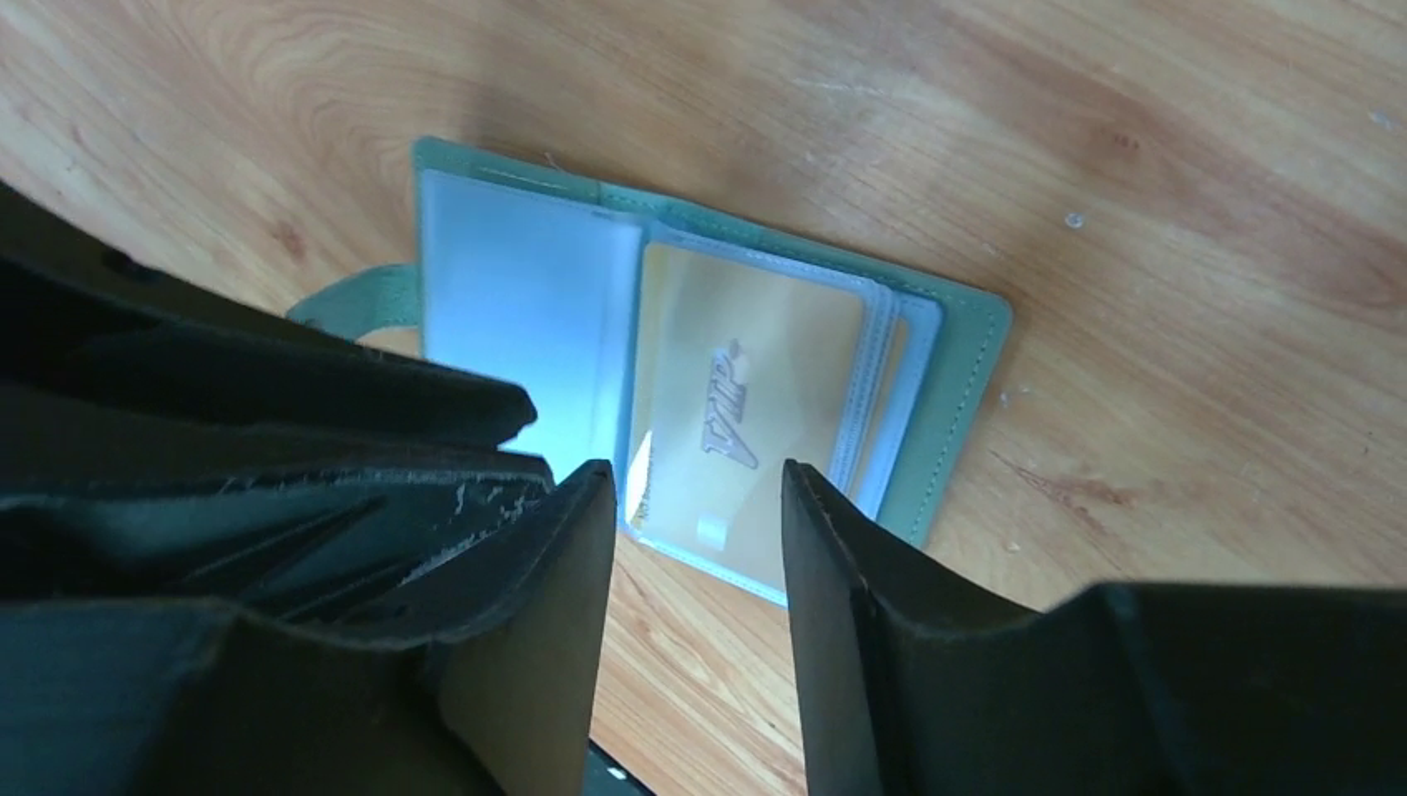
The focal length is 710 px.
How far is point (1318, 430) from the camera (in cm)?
13.2
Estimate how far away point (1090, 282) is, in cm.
14.1
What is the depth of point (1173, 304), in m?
0.135
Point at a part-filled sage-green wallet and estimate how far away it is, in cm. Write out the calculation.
Pixel: (720, 349)
Opposite edges: (414, 263), (950, 474)
Apparent size = √((950 - 414)² + (474 - 263)²) = 576 px
Real size ≈ 14.9 cm
Distance = focal length × real size / apparent size = 710 × 14.9 / 576 = 18.4 cm
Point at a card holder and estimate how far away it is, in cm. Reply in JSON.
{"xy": [520, 289], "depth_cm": 18.7}
